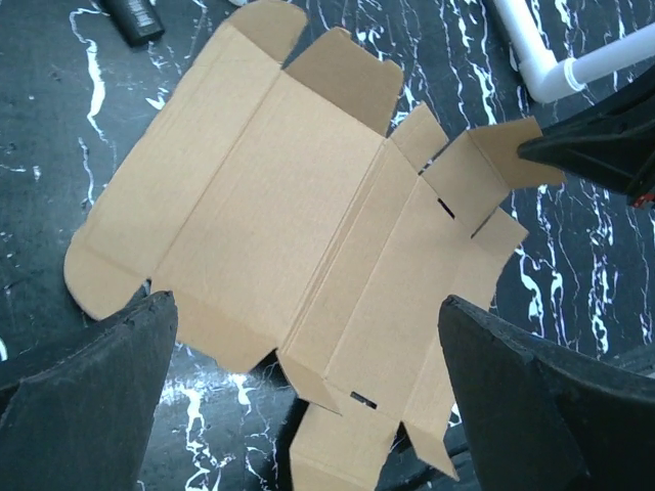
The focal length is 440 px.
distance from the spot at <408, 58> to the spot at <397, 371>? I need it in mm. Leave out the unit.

274

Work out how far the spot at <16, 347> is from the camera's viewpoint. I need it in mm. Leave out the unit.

236

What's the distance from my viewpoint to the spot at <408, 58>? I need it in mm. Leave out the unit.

401

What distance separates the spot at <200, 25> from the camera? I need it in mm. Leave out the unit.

306

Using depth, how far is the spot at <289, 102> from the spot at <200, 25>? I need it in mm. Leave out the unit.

81

